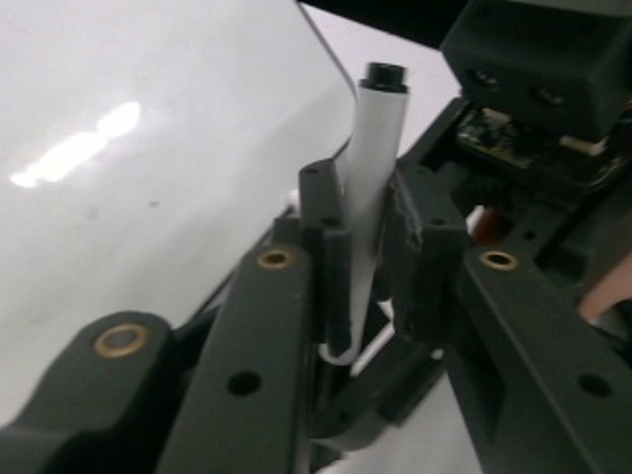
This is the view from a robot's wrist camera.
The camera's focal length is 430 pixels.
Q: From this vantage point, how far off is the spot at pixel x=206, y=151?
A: ~0.220 meters
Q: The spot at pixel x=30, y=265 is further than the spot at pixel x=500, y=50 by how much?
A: ~0.030 meters
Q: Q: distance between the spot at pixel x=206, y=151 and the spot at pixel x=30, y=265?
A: ~0.094 meters
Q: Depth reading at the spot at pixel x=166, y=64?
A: ~0.215 meters
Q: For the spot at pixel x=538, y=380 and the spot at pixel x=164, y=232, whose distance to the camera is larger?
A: The spot at pixel x=164, y=232
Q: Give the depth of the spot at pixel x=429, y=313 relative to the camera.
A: ~0.088 meters
